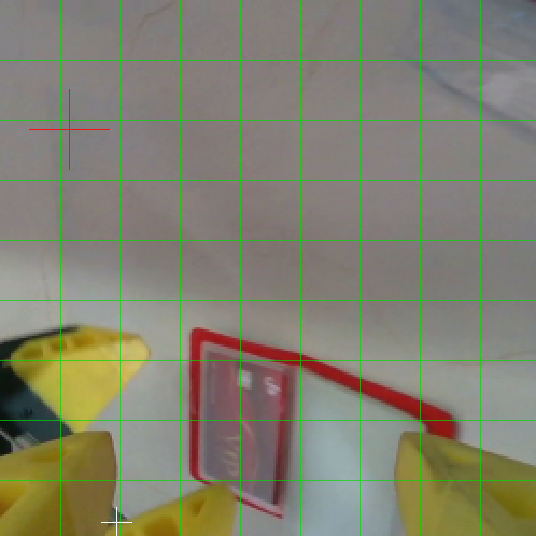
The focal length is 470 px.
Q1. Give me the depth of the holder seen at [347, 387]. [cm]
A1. 23.3

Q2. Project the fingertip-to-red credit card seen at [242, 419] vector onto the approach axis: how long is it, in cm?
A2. 14.0

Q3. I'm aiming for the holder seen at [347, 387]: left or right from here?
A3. right

